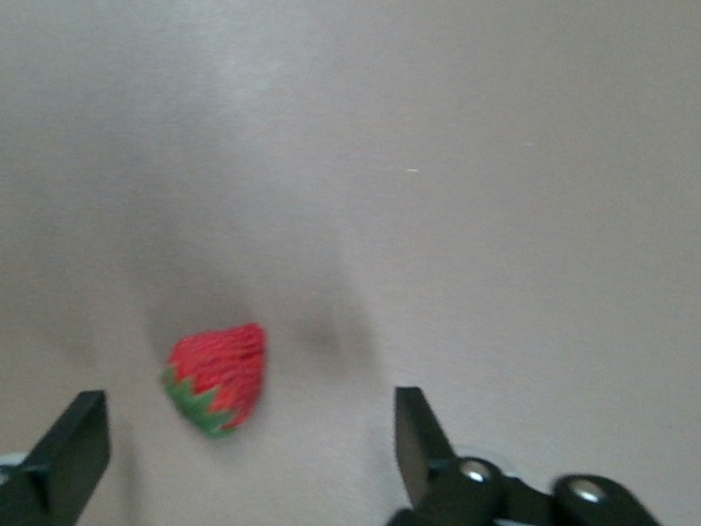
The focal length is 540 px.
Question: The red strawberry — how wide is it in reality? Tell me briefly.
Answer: Edge to edge, the red strawberry spans 3.0 centimeters.

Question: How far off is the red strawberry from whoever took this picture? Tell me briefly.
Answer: In camera coordinates, the red strawberry has a depth of 16.3 centimeters.

